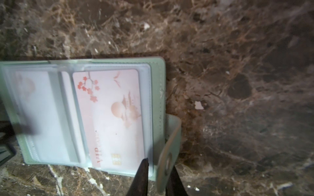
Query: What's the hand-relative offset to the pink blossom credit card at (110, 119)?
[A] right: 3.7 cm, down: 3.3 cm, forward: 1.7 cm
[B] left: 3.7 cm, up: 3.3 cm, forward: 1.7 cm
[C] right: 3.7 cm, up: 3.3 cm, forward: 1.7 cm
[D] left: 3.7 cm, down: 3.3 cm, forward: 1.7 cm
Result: B
